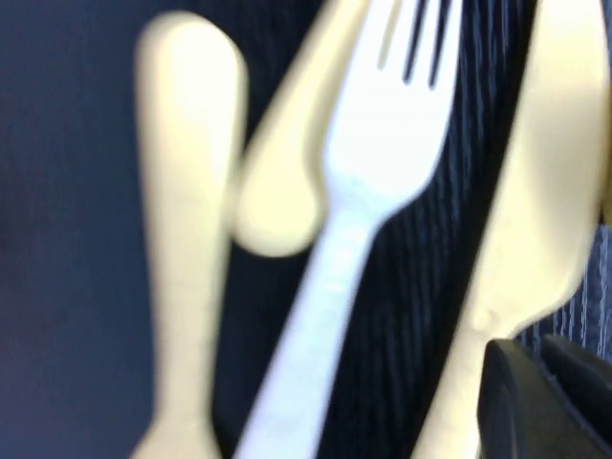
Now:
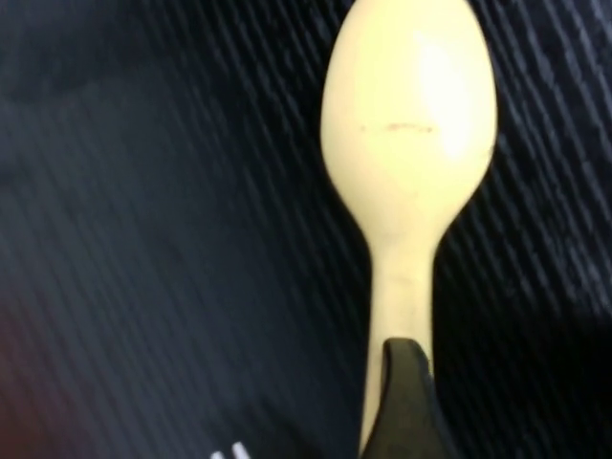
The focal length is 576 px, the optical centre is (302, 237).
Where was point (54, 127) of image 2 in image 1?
out of view
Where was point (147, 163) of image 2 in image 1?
out of view
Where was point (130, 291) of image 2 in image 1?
out of view
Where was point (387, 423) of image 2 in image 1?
on the gripper
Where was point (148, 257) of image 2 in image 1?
out of view
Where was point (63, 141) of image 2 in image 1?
out of view
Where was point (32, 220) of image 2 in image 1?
out of view
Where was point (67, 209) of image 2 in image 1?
out of view
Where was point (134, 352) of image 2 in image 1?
out of view
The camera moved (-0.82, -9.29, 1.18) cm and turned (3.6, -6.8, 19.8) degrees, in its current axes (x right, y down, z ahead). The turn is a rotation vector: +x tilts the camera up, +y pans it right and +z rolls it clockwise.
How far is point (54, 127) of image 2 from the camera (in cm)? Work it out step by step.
Same point in image 1: out of view, so can't triangulate
Estimated depth ~ 18.2 cm
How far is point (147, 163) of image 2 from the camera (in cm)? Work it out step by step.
Same point in image 1: out of view, so can't triangulate
Estimated depth ~ 17.8 cm
